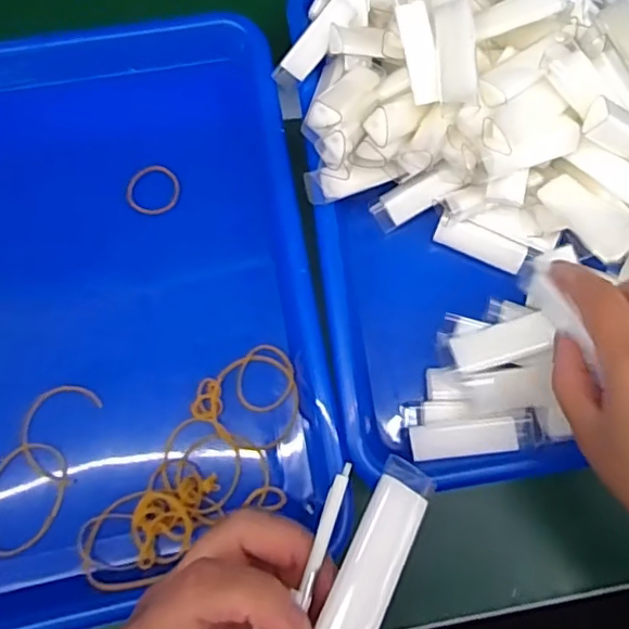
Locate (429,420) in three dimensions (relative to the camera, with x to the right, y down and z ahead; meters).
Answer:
(0.063, 0.054, 0.342)

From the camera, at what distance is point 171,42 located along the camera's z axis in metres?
0.391

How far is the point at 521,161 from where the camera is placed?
330 millimetres

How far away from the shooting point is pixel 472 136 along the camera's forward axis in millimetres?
320

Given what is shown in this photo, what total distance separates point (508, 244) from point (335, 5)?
176 mm

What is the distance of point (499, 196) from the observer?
0.338 meters

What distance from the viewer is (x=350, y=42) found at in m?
0.333

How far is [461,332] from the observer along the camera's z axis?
34.6 centimetres

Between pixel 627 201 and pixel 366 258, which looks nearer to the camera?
pixel 627 201

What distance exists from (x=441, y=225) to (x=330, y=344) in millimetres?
102

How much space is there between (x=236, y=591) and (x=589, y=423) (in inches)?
6.32

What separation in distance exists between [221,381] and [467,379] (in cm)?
13.5

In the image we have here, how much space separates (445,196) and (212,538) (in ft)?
0.723

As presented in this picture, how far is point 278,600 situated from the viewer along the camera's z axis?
220 mm

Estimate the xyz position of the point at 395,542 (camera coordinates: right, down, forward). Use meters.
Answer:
(0.030, 0.081, 0.240)

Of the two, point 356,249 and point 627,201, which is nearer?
point 627,201

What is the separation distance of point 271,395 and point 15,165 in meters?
0.221

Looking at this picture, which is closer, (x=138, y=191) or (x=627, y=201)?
(x=627, y=201)

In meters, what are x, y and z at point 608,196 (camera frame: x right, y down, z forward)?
(0.166, -0.067, 0.329)

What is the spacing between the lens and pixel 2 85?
1.261 ft

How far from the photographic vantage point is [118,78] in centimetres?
39.9
